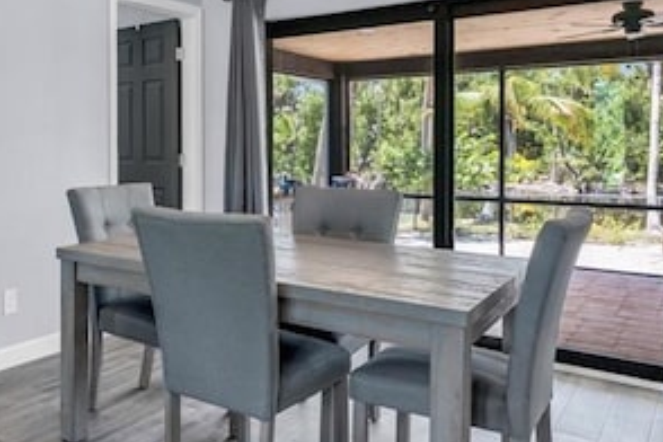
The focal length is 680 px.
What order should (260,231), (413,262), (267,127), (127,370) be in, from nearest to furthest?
(260,231), (413,262), (127,370), (267,127)

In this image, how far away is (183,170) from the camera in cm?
471

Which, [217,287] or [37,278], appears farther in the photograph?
[37,278]

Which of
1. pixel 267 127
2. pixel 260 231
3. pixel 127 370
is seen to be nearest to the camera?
pixel 260 231

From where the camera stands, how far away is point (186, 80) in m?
4.65

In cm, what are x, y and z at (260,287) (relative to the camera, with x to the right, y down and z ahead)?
(-22, 19, 199)

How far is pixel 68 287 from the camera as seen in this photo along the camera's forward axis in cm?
259

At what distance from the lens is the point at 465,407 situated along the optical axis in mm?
1962

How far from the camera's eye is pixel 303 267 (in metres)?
2.38

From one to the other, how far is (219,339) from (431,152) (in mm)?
2367

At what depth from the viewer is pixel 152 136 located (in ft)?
15.7

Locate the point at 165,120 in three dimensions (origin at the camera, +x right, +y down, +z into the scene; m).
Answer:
(-1.19, -0.72, 4.70)

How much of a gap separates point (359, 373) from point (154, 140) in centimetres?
304

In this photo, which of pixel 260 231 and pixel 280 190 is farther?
pixel 280 190

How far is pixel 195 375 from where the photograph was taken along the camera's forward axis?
7.17 feet

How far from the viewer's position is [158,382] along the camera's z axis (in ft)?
11.1

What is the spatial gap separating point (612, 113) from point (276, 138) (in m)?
2.01

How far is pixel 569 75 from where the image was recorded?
154 inches

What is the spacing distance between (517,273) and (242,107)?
242 cm

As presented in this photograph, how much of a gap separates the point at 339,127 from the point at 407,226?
2.56 feet

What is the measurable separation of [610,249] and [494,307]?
2.05m

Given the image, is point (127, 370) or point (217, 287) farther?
point (127, 370)

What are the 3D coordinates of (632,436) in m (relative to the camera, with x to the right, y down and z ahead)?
(1.16, 0.84, 3.18)
